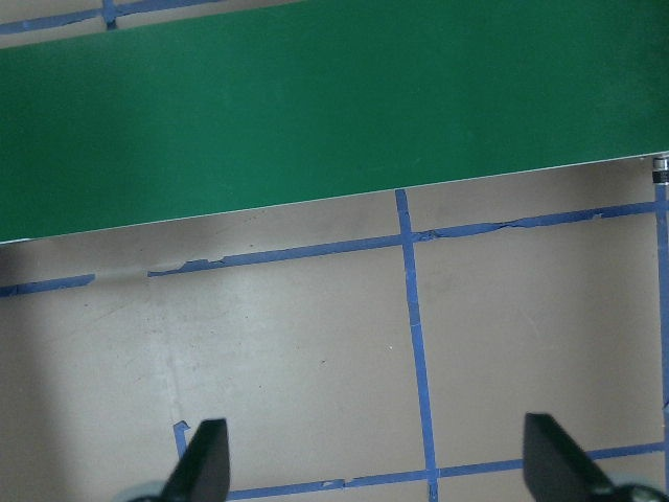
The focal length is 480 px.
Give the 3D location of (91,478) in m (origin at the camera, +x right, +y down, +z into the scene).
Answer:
(-0.256, 0.236, 0.499)

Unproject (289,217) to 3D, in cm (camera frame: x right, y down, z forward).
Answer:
(-4.7, -3.2, 46.0)

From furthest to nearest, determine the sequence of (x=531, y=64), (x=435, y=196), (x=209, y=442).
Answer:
(x=435, y=196)
(x=531, y=64)
(x=209, y=442)

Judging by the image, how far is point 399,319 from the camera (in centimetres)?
47.1

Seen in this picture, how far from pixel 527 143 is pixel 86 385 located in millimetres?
470

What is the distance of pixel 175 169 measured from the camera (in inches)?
15.20

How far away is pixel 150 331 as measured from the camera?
47.7 centimetres

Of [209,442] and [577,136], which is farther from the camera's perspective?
[577,136]

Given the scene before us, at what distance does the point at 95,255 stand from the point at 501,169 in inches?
14.96

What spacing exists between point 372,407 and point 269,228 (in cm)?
20.5

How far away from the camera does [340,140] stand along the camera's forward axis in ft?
1.247

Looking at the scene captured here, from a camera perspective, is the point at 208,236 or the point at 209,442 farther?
the point at 208,236

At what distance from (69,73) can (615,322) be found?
0.532m

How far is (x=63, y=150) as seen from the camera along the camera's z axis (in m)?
0.388

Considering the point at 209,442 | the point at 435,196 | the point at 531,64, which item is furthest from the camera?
the point at 435,196

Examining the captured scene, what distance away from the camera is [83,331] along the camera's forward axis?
1.569 feet

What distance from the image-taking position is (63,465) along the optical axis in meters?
0.497

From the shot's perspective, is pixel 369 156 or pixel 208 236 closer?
pixel 369 156

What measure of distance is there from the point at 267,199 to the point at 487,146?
0.586 feet

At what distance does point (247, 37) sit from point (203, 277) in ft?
0.729

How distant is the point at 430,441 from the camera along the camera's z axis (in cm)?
48.6

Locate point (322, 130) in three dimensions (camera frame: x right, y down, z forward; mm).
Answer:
(-13, -94, 380)

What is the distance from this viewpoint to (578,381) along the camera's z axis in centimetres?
47.6
